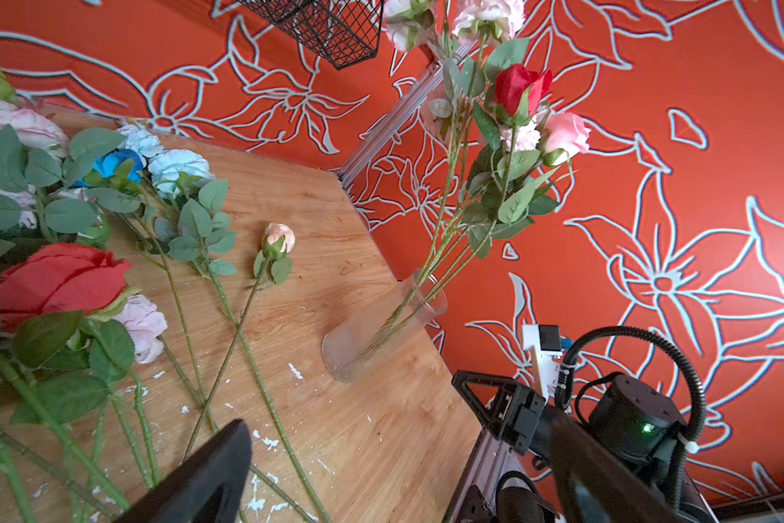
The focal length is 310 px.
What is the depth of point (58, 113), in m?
0.400
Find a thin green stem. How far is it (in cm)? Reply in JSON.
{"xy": [218, 286], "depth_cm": 40.1}
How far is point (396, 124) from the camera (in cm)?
82.0
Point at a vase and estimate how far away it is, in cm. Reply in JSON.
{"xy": [379, 328], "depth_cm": 44.1}
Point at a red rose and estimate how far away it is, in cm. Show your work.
Location: (516, 79)
Opposite edges: (495, 84), (543, 95)
Apparent size = sqrt((543 - 495)^2 + (95 - 84)^2) = 49 px
Real size: about 5.2 cm
Distance from the camera = focal length * real size / apparent size = 310 * 5.2 / 49 = 32.9 cm
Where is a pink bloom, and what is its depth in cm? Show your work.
Location: (565, 126)
Opposite edges: (547, 138), (586, 140)
Apparent size = sqrt((586 - 547)^2 + (140 - 138)^2) = 39 px
Real size: about 4.7 cm
Distance from the camera = focal length * real size / apparent size = 310 * 4.7 / 39 = 37.4 cm
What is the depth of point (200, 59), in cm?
46.5
